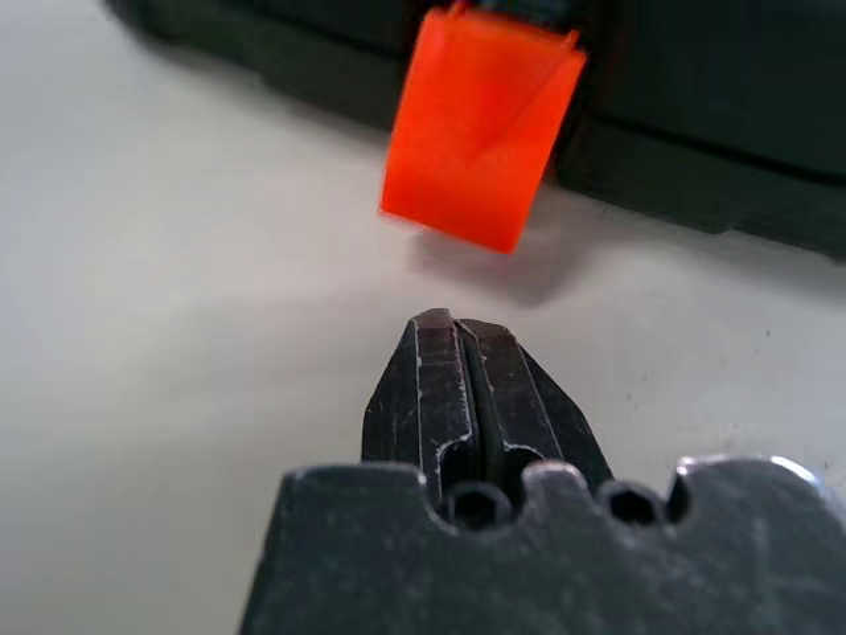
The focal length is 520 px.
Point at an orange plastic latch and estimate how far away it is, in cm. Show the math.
Position in the image: (492, 80)
Opposite edges: (403, 95), (552, 147)
Apparent span = √((552 − 403)² + (147 − 95)²) = 158 px
Physical span ≈ 2.7 cm
Distance from the camera = focal length × physical span / apparent span = 520 × 2.7 / 158 = 8.9 cm
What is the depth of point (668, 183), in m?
0.103
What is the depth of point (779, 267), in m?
0.115
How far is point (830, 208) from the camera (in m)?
0.095
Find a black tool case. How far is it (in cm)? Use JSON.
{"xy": [706, 125], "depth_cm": 8.8}
